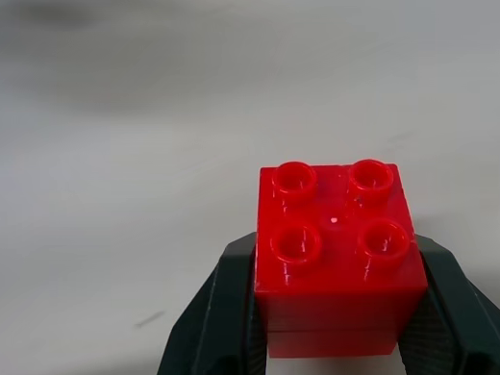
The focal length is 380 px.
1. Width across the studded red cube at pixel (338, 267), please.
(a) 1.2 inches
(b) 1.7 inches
a
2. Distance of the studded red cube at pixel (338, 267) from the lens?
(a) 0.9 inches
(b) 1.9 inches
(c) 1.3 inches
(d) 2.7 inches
d
